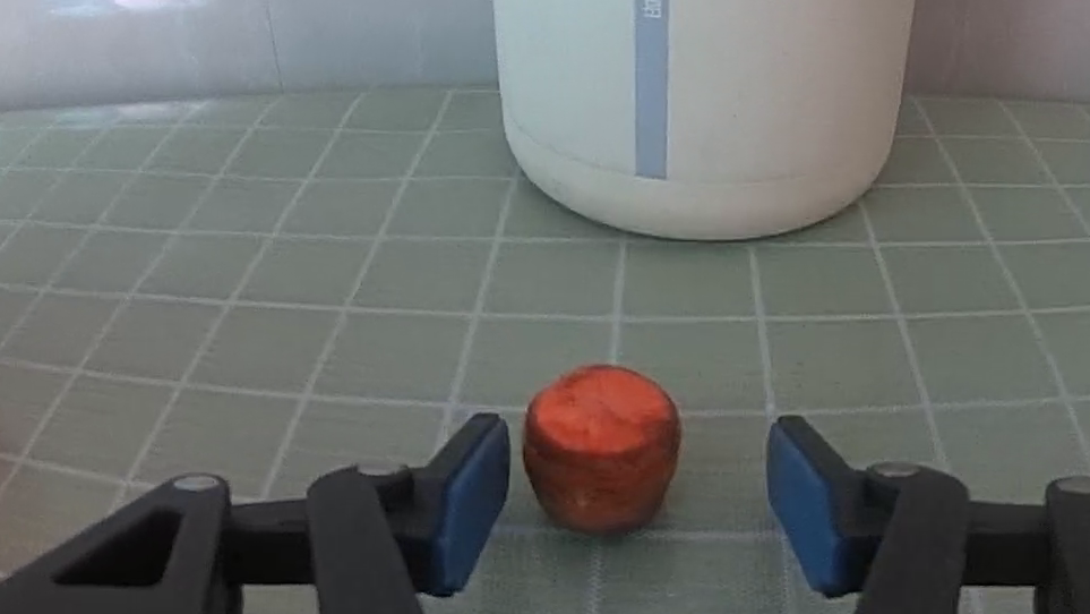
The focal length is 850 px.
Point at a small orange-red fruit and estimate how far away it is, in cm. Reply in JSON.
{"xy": [602, 460], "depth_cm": 14.0}
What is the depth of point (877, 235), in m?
0.237
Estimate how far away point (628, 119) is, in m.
0.213
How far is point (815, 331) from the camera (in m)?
0.203
